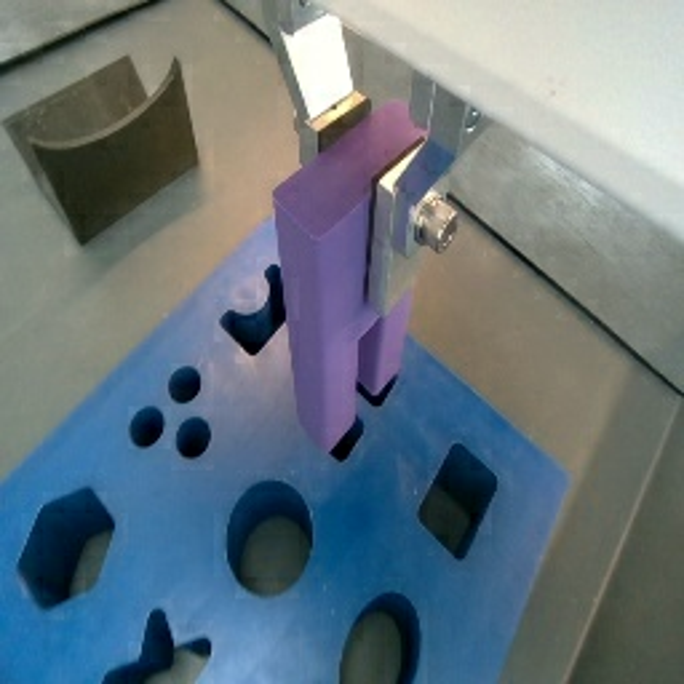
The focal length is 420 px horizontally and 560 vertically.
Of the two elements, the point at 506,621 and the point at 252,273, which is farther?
the point at 252,273

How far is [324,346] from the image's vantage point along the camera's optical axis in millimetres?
144

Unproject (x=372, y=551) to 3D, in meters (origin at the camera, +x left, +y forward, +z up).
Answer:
(-0.019, 0.206, -0.077)

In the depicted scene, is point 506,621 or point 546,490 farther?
point 546,490

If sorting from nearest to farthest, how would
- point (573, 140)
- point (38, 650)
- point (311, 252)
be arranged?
point (573, 140)
point (311, 252)
point (38, 650)

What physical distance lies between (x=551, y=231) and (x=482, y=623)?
0.25 m

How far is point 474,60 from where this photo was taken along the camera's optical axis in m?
0.07

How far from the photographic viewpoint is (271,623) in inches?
7.49

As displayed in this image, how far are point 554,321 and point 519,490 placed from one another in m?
0.15

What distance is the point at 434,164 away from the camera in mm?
108

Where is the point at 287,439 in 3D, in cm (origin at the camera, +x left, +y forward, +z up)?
(2.6, 22.9, -3.9)

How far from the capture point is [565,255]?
34.2 cm

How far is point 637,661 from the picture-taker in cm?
20.7

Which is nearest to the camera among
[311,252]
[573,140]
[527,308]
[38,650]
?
[573,140]

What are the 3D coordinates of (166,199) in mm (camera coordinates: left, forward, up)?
(150, 374, 98)

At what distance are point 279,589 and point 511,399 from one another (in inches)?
7.40

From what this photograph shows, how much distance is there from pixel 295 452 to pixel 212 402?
0.172 feet

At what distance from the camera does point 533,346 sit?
0.32 metres

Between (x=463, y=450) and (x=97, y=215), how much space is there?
0.32 metres

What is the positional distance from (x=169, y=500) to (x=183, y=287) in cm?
15.8

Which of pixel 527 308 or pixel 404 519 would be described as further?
pixel 527 308

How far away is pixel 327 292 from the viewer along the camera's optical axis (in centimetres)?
12.8

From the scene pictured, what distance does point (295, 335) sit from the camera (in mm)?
153
